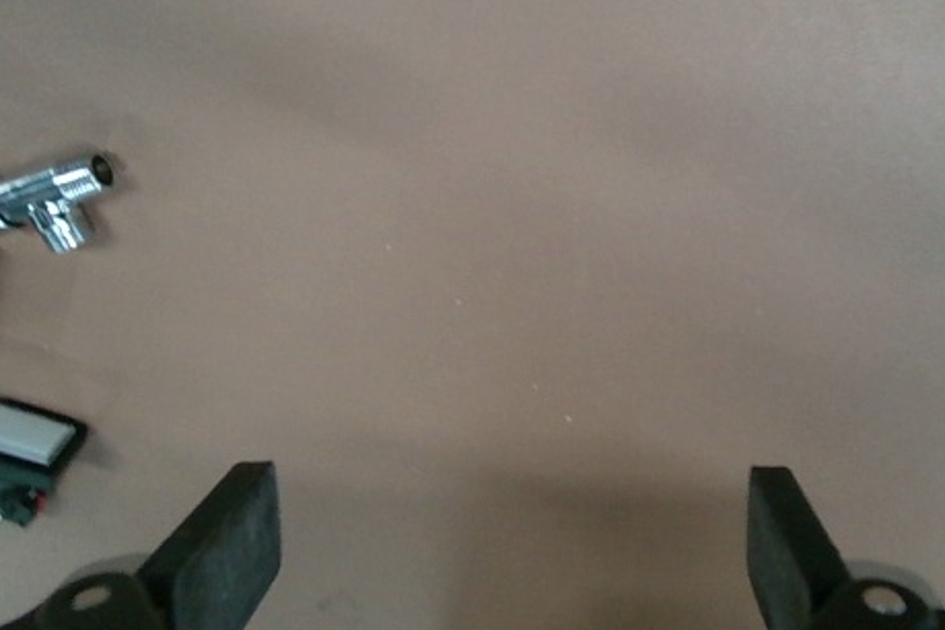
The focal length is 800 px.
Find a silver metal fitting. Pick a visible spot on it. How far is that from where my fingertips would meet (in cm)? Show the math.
Where the fingertips would meet: pixel (512, 510), depth: about 16.4 cm
Silver metal fitting: pixel (42, 198), depth: about 33.9 cm
Ahead = object depth - fingertip depth = 33.9 - 16.4 = 17.5 cm
Right of the fingertips: about -21.2 cm
Down from the fingertips: about -6.6 cm
Straight-line distance = sqrt(ahead^2 + right^2 + down^2) = sqrt(17.5^2 + (-21.2)^2 + (-6.6)^2) = 28.3 cm
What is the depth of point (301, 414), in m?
0.400
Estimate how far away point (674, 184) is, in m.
0.368
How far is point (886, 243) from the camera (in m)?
0.382
